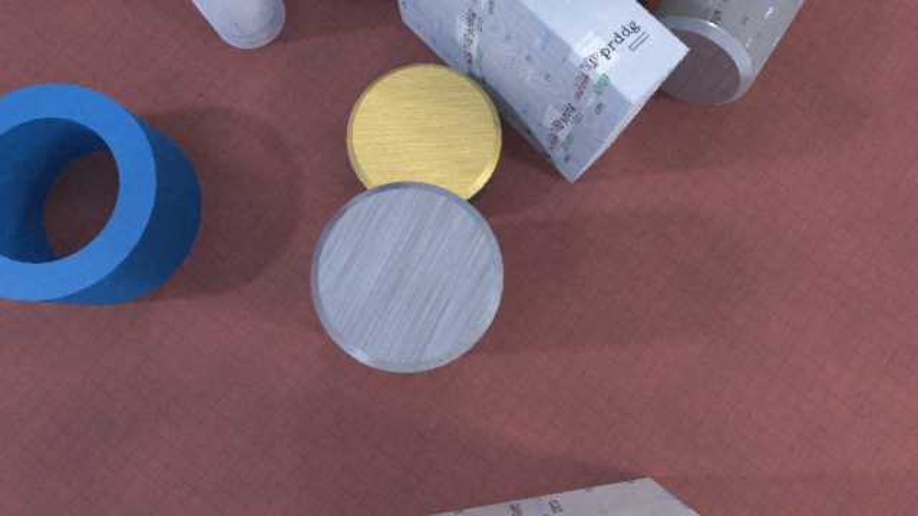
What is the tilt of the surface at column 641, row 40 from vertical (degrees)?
90

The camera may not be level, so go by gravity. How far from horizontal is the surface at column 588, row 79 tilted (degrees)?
90

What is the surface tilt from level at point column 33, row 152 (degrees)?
90

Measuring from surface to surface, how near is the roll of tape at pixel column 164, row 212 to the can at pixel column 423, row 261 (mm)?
102

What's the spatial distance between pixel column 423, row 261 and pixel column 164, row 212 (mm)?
162

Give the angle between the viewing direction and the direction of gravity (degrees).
8

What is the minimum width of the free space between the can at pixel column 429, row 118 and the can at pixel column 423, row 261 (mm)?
5

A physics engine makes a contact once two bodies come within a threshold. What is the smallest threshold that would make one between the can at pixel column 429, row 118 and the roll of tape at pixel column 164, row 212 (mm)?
95

